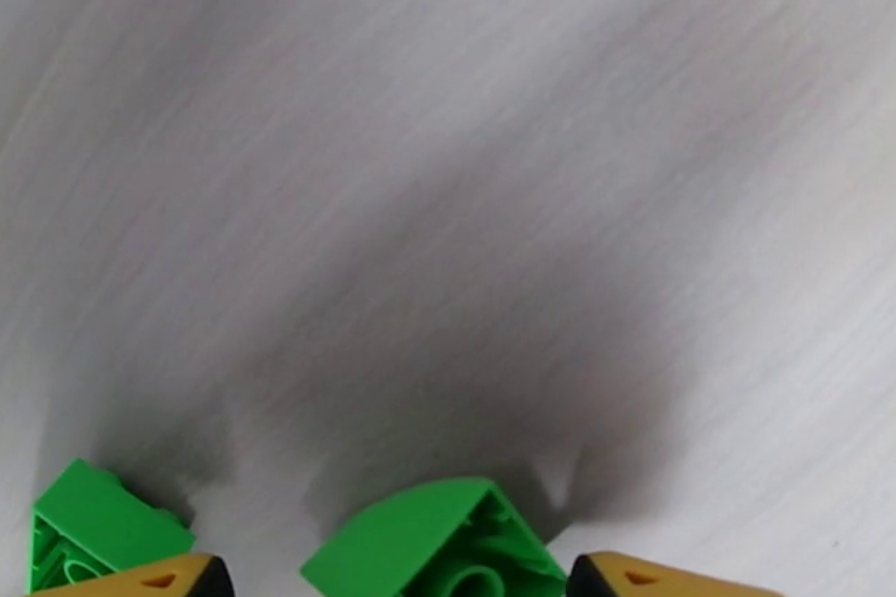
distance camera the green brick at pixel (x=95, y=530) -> 9.6 cm
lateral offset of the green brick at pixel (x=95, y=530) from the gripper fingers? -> left by 5.9 cm
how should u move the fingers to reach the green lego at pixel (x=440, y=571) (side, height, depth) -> right by 0.7 cm, then up by 1.0 cm, then back by 0.2 cm
